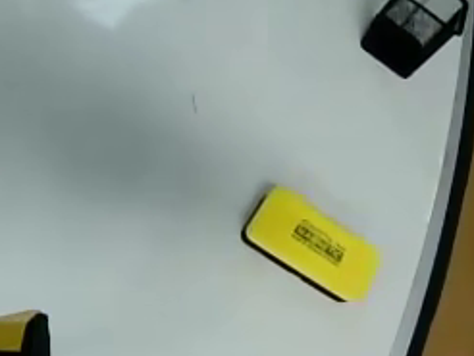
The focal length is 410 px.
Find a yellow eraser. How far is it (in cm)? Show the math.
Pixel: (303, 241)
Edge pixels: (296, 275), (332, 220)
Apparent size = sqrt((332 - 296)**2 + (275 - 220)**2) = 66 px
Physical size ~ 5.3 cm
Depth = focal length * physical size / apparent size = 410 * 5.3 / 66 = 32.9 cm
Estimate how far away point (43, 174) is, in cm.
28.7
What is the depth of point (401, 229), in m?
0.376
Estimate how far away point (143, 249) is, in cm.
29.3
